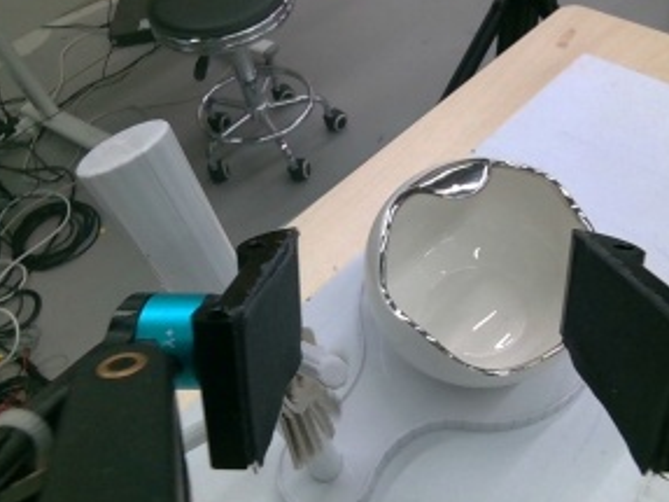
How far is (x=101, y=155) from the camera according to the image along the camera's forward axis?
0.105 metres

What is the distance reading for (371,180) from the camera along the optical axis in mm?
468

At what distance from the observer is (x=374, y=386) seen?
32.1cm

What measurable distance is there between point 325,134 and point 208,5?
49.9 centimetres

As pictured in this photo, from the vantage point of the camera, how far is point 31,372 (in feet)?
3.741

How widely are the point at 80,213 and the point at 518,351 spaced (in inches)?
53.93

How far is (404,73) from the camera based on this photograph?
1.594m

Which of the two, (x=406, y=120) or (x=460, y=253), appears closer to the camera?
(x=460, y=253)

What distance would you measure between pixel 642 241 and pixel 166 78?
1704 mm

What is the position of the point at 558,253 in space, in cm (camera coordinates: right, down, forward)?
(13.6, 0.1, 29.6)

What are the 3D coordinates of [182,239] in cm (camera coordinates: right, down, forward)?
(-3.3, -0.3, 11.7)

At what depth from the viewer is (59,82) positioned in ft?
6.010

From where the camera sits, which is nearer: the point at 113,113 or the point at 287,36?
the point at 113,113

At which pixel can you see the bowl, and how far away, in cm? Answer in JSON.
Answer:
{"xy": [474, 283], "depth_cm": 33.7}

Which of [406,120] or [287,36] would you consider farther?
[287,36]

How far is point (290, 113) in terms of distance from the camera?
59.07 inches

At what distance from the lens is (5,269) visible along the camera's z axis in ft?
4.337

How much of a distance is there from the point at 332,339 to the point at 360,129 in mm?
1195
